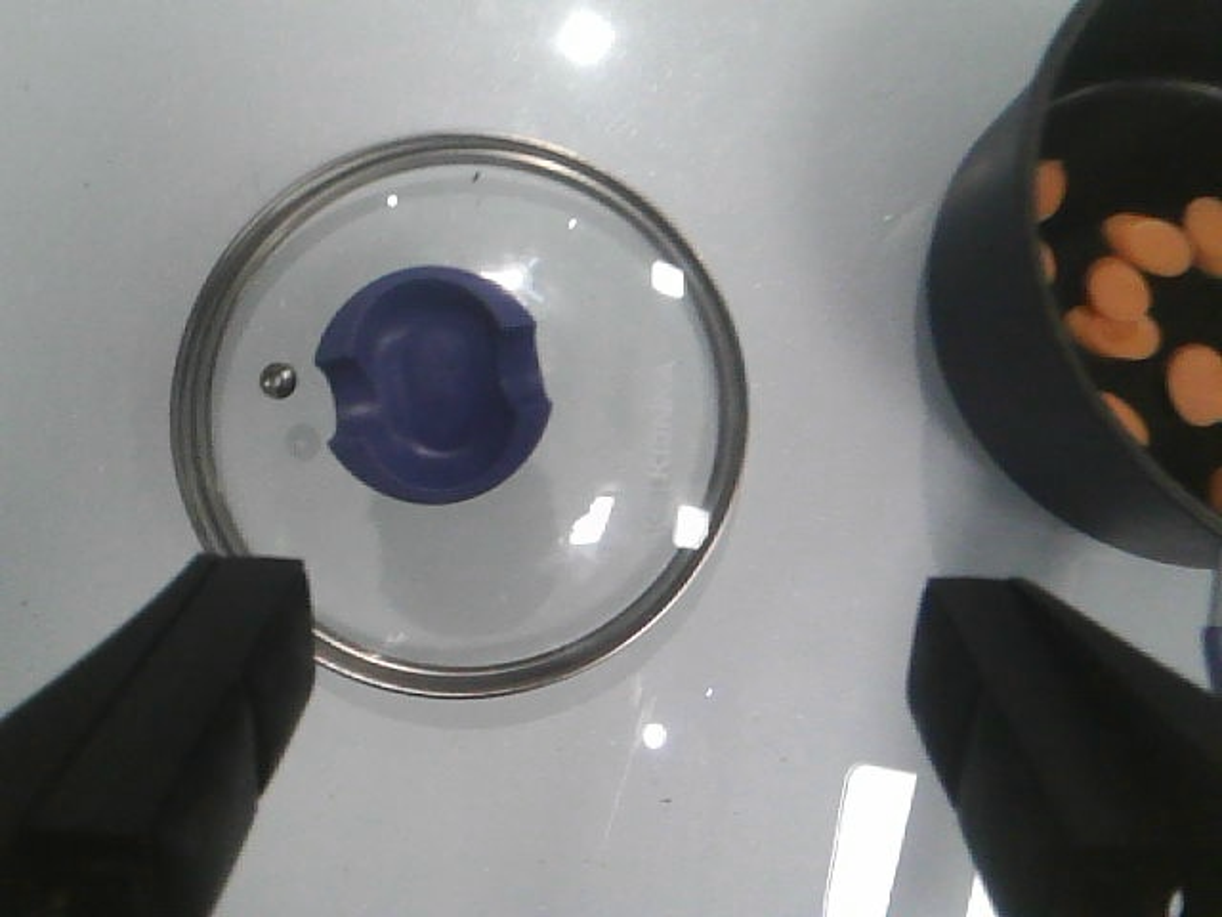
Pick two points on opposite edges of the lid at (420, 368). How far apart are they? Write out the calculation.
Physical size ≈ 17.1 cm
Endpoints: (262, 213), (663, 608)
Size in pixels = √((663 − 262)² + (608 − 213)²) = 563 px
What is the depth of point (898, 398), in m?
0.294
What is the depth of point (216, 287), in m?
0.285
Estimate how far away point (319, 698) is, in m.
0.278
